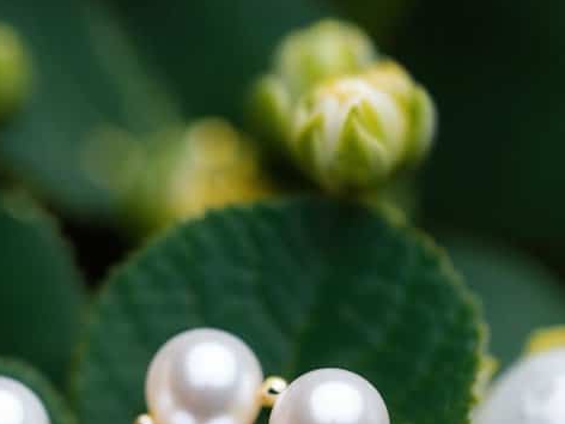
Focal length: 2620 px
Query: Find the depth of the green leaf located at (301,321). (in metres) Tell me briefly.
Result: I'd say 0.160 meters.
